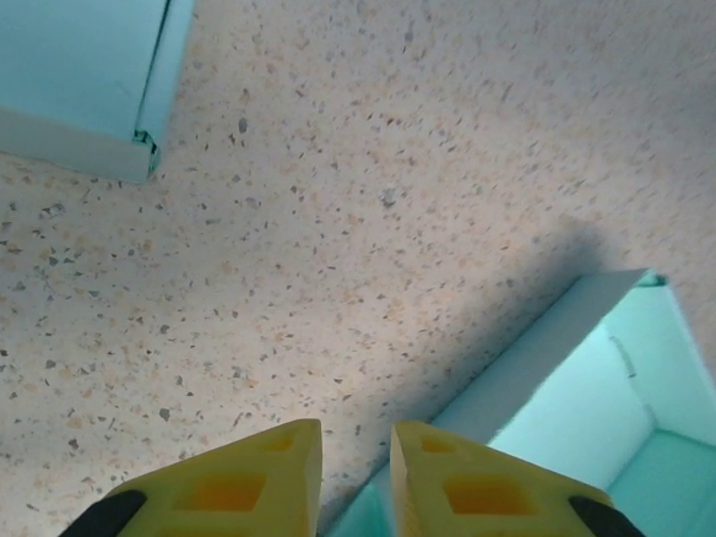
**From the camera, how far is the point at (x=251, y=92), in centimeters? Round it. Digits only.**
18

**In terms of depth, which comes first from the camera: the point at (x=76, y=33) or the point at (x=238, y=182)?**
point at (x=76, y=33)

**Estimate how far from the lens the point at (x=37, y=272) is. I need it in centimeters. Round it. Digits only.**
15

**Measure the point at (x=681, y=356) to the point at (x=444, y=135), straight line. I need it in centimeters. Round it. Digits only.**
15

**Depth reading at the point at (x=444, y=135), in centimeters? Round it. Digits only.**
21

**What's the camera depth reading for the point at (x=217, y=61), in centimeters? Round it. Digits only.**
17

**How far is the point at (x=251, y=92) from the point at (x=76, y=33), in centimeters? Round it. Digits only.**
7

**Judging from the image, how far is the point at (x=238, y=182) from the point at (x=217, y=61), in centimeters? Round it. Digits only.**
4

